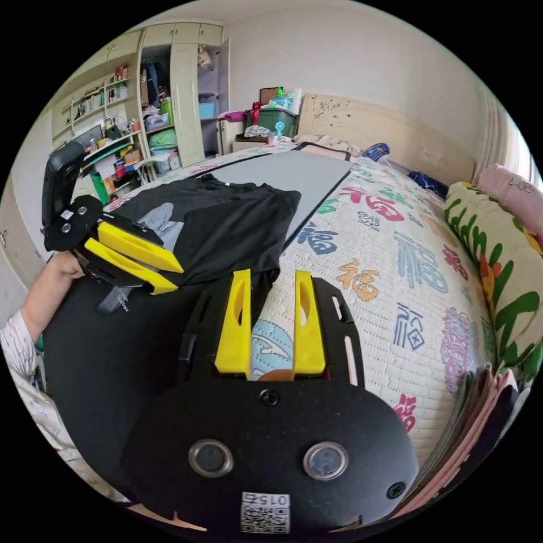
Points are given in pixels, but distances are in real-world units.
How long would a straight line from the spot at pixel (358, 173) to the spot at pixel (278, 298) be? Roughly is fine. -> 994mm
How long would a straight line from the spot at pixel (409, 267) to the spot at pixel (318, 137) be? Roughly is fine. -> 2017mm
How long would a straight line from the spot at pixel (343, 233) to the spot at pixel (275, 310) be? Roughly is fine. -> 247mm
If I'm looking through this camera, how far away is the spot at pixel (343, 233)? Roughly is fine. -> 340mm
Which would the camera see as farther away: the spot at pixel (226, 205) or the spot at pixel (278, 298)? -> the spot at pixel (226, 205)
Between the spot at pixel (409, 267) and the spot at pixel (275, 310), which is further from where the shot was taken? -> the spot at pixel (409, 267)
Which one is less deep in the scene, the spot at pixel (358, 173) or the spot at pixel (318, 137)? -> the spot at pixel (358, 173)
